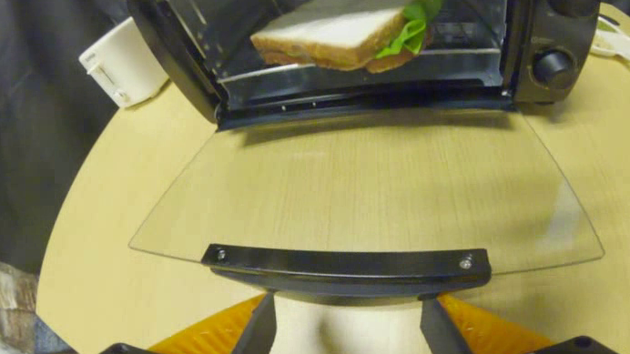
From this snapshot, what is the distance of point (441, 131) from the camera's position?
0.219 meters

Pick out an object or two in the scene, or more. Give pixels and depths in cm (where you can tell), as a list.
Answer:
- glass door [369,192]
- sandwich [339,33]: 15.2 cm
- toaster oven [371,19]: 15.3 cm
- wire rack [464,53]

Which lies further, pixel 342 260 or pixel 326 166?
pixel 326 166

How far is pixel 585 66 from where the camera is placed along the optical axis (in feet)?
0.694

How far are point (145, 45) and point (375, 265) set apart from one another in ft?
1.531

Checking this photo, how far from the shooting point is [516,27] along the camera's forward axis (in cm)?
13.6

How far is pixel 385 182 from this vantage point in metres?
0.213

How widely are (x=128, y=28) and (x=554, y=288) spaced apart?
591 millimetres

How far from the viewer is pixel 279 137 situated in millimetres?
271

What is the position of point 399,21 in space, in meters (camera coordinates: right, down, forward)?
(0.047, -0.107, 0.151)

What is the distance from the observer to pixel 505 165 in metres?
0.187

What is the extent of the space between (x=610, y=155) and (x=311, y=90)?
0.270 meters

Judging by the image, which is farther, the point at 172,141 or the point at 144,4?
the point at 172,141

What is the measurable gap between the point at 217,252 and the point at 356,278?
0.083 meters

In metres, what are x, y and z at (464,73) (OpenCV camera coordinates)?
(0.118, -0.097, 0.205)

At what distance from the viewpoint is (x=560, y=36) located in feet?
0.408

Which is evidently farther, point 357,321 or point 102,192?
point 102,192

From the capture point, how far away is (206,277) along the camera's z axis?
0.723ft
